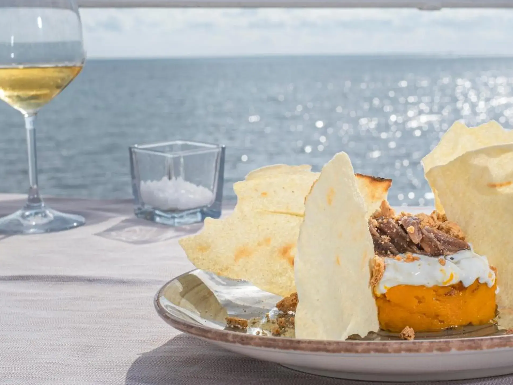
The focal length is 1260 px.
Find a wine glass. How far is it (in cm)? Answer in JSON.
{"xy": [27, 64], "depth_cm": 106.2}
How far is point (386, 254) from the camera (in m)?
0.699
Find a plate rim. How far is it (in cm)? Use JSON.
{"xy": [438, 345], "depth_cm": 57.5}
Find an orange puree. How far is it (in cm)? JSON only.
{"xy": [436, 306], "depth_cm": 68.4}
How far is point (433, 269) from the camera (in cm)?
68.9
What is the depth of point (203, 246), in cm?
73.5
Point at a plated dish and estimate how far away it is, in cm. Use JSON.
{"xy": [427, 349], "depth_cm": 57.5}
